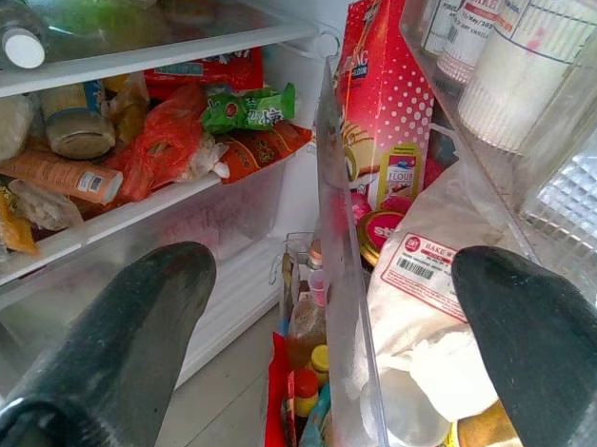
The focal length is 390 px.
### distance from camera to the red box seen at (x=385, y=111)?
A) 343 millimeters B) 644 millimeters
A

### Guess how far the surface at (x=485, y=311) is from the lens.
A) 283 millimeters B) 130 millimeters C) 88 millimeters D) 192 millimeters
C

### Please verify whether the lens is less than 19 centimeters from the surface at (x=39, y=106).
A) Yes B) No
B

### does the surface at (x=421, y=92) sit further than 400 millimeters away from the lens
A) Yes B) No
B

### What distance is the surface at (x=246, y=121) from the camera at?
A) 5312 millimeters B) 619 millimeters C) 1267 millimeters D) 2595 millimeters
B

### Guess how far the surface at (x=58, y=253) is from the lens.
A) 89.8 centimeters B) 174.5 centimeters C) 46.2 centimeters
C

